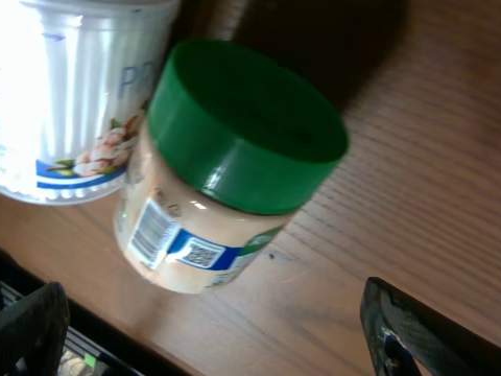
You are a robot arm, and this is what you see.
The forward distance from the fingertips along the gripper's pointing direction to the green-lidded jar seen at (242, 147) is 1.4 centimeters.
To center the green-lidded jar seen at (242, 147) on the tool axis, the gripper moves 0.9 centimeters right and 4.3 centimeters up.
